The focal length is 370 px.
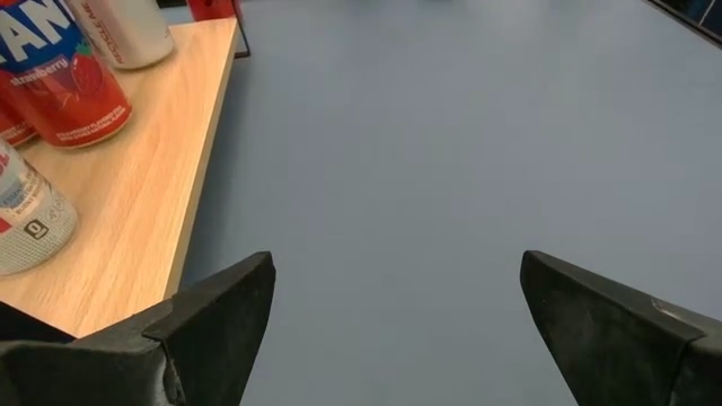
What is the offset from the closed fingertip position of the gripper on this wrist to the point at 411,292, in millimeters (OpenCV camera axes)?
(21, 37, 135)

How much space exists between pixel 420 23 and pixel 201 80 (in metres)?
0.342

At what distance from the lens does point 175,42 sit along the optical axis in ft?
1.368

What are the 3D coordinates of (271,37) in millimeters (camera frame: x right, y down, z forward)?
(-138, -253, 538)

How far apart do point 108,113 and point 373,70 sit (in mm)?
287

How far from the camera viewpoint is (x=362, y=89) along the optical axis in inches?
16.66

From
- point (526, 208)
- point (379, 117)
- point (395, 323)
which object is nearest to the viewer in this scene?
point (395, 323)

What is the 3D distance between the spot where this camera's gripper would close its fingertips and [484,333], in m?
0.140

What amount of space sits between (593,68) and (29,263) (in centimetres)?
55.7

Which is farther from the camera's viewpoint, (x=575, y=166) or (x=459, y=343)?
(x=575, y=166)

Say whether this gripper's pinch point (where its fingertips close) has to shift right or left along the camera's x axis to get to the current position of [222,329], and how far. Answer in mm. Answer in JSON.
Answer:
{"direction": "left", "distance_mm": 40}

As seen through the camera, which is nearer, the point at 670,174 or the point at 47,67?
the point at 47,67

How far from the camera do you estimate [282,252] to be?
0.275 meters

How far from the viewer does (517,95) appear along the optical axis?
400 mm

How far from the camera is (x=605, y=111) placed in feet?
1.223

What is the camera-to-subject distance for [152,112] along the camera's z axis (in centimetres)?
32.3

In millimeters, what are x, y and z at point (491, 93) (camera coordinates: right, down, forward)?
(141, -129, 406)

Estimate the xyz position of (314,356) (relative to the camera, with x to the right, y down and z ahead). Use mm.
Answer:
(-30, 89, 218)

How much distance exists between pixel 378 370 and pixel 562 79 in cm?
38.8

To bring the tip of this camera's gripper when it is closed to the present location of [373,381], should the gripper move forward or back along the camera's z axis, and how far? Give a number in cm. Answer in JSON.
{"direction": "forward", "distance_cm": 9.6}

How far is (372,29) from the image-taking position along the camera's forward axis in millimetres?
534

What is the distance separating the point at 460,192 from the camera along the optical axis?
307 mm

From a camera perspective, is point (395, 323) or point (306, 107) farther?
point (306, 107)

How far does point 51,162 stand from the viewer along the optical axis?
28.5 centimetres

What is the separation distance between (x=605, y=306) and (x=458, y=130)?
1.014ft

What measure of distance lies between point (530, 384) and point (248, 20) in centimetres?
62.8

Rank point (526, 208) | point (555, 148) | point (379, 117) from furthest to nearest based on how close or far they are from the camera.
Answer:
point (379, 117) > point (555, 148) > point (526, 208)
